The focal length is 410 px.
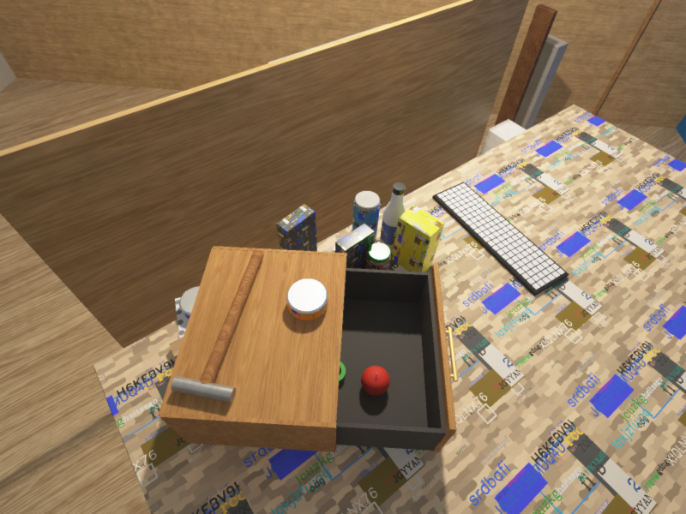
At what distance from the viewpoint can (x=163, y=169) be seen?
3.770ft

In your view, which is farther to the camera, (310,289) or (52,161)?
(52,161)

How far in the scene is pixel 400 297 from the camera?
105.3 centimetres

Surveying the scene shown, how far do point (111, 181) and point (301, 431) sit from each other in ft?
2.65

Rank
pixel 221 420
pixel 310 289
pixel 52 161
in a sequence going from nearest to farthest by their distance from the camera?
pixel 221 420 → pixel 310 289 → pixel 52 161

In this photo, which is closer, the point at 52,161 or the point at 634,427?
the point at 634,427

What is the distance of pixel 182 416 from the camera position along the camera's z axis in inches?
28.51

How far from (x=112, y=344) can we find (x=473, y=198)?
1755mm

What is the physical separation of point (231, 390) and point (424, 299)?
49.7 centimetres

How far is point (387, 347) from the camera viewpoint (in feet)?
3.25

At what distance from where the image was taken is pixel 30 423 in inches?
68.63

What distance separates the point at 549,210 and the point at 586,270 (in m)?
0.24

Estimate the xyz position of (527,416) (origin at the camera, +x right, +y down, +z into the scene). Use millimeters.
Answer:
(406, 351, 909)

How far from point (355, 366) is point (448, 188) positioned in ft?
2.23

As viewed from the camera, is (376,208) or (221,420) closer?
(221,420)

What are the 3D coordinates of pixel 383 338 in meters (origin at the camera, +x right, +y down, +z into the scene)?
(0.099, 0.199, 1.005)

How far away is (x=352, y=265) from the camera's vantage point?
1033 millimetres

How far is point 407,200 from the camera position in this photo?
4.325ft

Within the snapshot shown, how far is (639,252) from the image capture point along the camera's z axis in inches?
47.41

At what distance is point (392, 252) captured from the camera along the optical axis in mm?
1180

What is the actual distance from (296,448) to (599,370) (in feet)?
2.38

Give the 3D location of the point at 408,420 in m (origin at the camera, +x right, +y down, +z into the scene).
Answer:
(0.141, 0.350, 0.888)

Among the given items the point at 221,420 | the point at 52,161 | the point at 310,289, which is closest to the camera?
the point at 221,420
